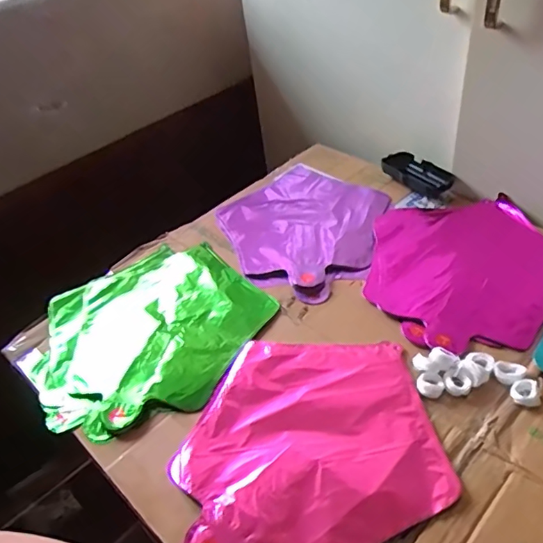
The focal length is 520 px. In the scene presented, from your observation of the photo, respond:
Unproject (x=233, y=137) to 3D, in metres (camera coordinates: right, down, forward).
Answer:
(-0.078, -0.279, 1.078)

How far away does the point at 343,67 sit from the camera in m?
1.221

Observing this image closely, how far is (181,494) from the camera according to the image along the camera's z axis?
453 mm

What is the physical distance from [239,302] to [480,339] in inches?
10.62

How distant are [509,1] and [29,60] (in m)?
0.753

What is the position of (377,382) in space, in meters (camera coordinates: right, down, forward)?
(0.105, 0.110, 0.508)

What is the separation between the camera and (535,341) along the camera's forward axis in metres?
0.529

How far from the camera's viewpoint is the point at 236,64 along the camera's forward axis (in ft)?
4.307

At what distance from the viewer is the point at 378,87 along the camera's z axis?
127.2cm

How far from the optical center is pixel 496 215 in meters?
0.687

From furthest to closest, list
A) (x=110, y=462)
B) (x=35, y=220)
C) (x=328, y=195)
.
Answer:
(x=35, y=220) > (x=328, y=195) > (x=110, y=462)

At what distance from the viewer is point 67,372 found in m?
0.563

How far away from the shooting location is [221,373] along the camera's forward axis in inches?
21.43

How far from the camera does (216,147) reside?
1.072 meters

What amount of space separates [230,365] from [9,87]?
714mm

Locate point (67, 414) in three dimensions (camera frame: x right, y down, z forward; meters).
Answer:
(-0.210, 0.148, 0.532)

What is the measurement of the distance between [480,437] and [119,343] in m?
0.400

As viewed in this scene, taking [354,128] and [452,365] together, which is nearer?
[452,365]

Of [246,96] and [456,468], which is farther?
[246,96]

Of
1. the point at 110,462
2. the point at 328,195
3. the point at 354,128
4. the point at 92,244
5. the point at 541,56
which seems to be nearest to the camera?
the point at 110,462

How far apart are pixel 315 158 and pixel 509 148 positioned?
1.005 ft

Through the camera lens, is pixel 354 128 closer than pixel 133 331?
No

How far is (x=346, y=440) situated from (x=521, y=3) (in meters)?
0.493
